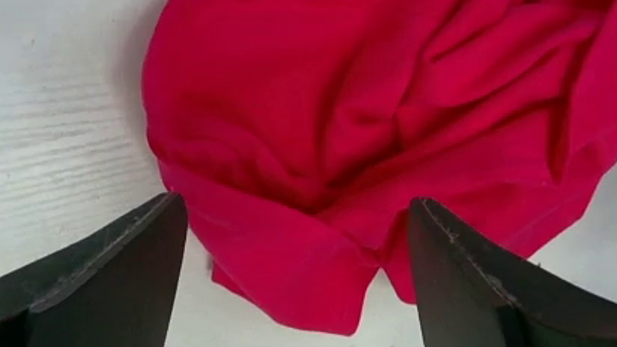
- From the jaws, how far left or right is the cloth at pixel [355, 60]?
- 2.4 centimetres right, roughly.
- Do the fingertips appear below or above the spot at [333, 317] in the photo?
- The fingertips appear above the spot at [333, 317] in the photo.
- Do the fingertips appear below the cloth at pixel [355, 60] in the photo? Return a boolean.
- True.
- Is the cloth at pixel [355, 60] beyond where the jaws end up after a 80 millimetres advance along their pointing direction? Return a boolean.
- true
